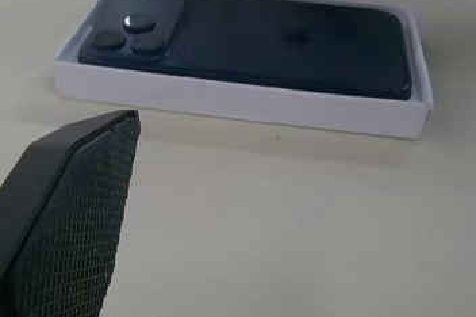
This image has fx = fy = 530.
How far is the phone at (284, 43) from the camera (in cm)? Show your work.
Physical span ≈ 15.6 cm
Opposite edges: (91, 22), (408, 57)
Span in pixels = √((408 − 91)² + (57 − 22)²) = 319 px
Distance = focal length × physical span ÷ span in pixels = 530 × 15.6 ÷ 319 = 25.9 cm
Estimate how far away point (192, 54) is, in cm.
24.5
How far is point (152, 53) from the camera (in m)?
0.243
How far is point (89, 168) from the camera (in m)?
0.077
